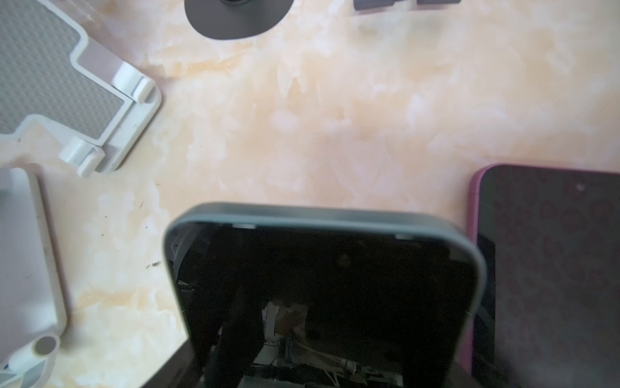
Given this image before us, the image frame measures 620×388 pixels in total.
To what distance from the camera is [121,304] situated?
0.132 m

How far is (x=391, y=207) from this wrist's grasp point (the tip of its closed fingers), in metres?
0.069

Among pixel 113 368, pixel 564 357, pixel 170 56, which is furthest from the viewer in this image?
pixel 170 56

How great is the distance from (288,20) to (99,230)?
178 millimetres

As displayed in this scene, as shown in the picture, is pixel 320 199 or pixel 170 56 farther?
pixel 170 56

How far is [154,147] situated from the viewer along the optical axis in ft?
0.469

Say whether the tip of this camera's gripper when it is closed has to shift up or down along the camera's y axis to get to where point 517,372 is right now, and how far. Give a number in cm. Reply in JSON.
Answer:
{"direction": "down", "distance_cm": 2.3}

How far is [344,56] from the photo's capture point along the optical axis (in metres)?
0.134

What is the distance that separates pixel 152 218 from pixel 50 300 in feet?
0.236

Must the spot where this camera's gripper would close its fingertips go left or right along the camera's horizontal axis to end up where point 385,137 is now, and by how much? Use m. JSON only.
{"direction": "right", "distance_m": 0.045}

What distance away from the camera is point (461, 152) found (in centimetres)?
11.8

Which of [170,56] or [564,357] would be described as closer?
[564,357]

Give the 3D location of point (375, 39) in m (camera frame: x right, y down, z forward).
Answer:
(0.041, -0.089, 0.133)

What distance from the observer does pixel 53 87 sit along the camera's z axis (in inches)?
4.38

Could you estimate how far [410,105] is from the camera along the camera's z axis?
4.92 inches

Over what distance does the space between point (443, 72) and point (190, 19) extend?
171mm

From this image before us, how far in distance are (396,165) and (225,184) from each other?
10.1cm

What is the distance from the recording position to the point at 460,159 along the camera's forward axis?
4.64 inches

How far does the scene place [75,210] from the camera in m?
0.144

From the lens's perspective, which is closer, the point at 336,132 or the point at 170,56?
the point at 336,132

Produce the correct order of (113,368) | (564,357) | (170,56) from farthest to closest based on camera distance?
(170,56)
(113,368)
(564,357)

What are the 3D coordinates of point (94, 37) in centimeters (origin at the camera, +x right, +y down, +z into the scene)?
(-16.0, -11.0, 16.2)

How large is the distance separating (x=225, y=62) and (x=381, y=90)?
0.339ft

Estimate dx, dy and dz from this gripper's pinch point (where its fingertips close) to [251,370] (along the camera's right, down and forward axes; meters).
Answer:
(-0.016, -0.003, -0.031)

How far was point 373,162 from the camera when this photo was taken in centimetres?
12.4

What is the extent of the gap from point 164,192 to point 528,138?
211mm

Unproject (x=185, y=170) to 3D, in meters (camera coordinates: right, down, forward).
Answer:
(-0.078, -0.014, 0.138)
